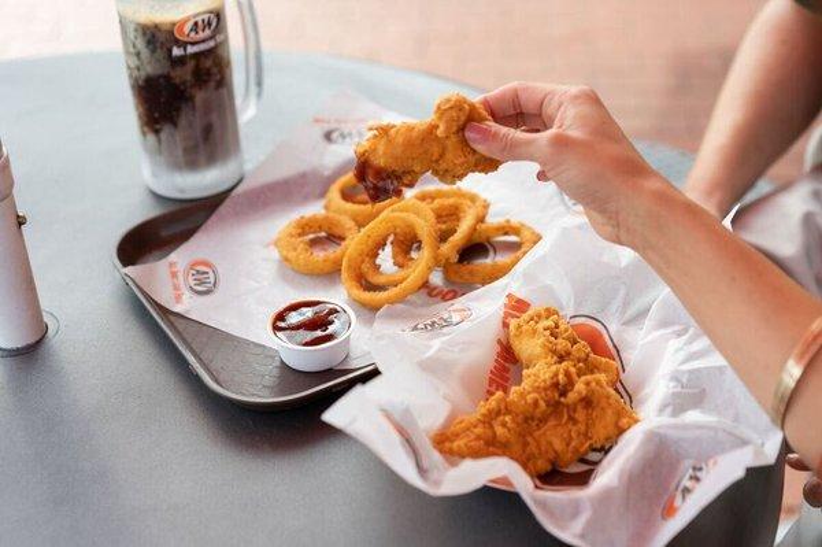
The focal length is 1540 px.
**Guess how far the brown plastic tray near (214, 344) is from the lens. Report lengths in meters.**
1.028 m

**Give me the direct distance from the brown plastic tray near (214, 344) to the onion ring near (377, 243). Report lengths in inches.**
5.9 in

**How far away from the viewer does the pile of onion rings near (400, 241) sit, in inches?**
44.1 in

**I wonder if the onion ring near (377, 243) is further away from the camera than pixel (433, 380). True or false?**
True

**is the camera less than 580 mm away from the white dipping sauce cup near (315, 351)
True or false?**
False

